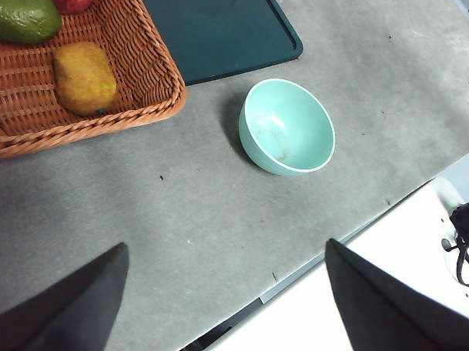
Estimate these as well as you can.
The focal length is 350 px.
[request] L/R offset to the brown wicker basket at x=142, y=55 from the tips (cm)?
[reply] left by 9.1
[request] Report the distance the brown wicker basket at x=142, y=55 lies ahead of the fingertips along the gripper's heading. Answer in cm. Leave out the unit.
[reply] 27.7
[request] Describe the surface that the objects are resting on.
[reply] A gray, concrete-like tabletop
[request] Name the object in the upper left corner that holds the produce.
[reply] A brown wicker basket
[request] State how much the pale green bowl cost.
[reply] Can't tell from the photo
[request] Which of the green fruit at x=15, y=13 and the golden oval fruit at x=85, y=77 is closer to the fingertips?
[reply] golden oval fruit
